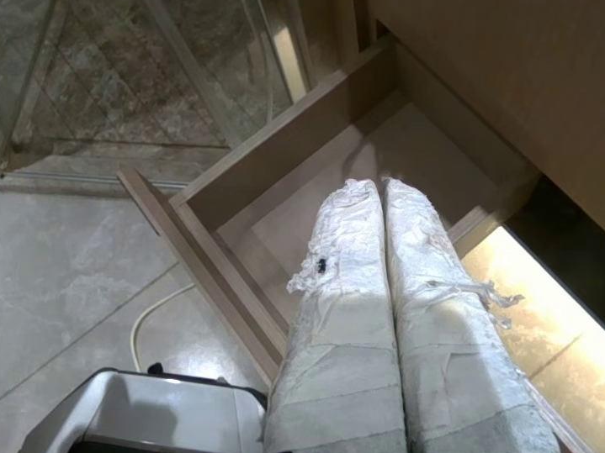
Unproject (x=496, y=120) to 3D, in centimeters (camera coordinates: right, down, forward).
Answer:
(21.8, -12.0, 60.1)

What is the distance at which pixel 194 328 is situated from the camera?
1.05m

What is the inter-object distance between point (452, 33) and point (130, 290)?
2.669 ft

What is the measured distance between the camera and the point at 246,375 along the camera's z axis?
100.4 cm

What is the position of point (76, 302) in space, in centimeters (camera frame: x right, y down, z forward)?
(-45.3, 15.1, 111.2)

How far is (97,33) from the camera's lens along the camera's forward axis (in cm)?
132.7

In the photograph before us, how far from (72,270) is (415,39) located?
2.758 feet

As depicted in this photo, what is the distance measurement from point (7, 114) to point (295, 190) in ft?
2.50

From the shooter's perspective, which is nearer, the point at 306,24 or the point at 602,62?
the point at 602,62

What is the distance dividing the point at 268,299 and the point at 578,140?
1.515ft

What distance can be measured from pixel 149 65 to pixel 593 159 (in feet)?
3.43

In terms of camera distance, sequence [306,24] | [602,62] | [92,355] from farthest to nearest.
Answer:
[92,355], [306,24], [602,62]

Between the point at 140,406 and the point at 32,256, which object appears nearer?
the point at 140,406

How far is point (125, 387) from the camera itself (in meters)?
0.78

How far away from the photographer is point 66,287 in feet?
3.70

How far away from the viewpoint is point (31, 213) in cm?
120.1

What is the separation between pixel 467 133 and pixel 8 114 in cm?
99.4

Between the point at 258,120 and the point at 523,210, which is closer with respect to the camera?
the point at 523,210

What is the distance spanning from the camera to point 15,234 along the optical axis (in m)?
1.19

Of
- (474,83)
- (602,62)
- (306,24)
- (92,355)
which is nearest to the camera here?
(602,62)

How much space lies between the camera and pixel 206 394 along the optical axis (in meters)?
0.76

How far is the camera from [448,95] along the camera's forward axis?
0.70 meters

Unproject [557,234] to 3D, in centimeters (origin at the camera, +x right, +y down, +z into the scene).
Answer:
(37.7, 1.1, 78.6)
